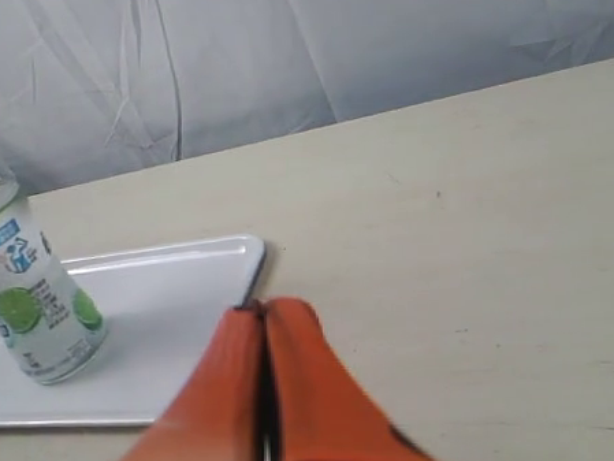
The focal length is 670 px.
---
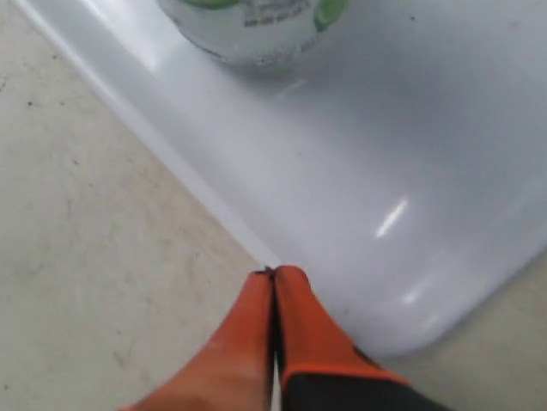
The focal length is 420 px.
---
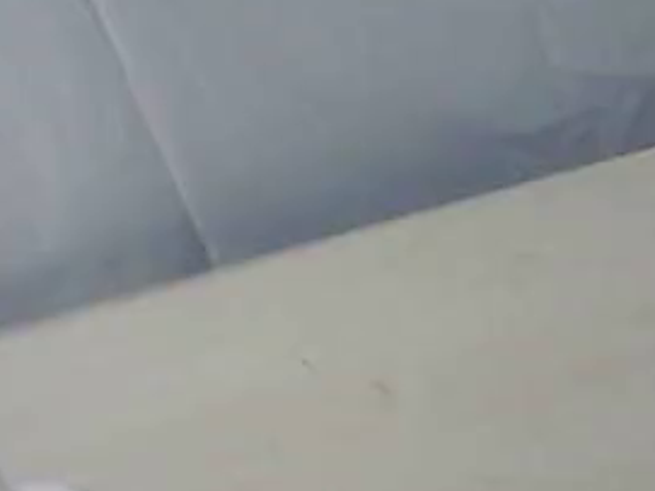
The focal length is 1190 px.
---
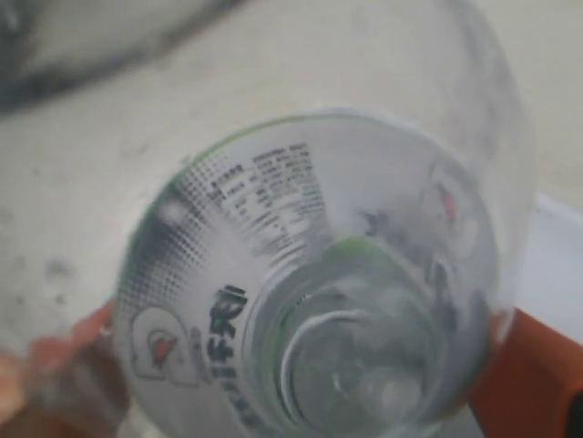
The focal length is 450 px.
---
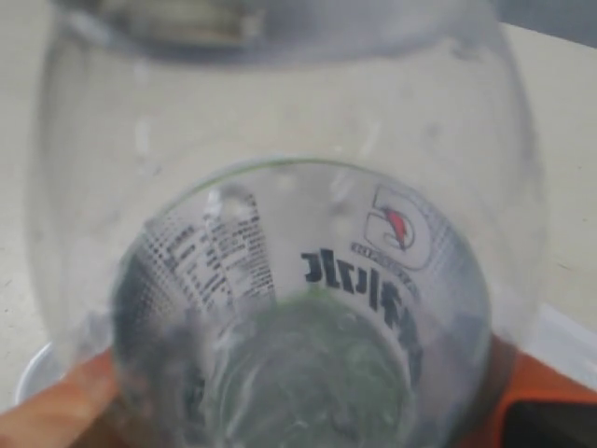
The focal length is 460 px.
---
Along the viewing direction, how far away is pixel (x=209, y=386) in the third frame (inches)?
23.6 inches
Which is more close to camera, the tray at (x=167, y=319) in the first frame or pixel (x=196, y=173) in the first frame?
The tray at (x=167, y=319) in the first frame
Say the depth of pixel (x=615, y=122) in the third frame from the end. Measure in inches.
27.9 inches
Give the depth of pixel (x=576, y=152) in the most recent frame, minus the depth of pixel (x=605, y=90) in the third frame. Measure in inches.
-17.5 inches
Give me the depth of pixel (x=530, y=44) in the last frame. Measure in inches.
12.0 inches
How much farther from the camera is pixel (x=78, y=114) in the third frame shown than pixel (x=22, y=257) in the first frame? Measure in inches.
10.7 inches
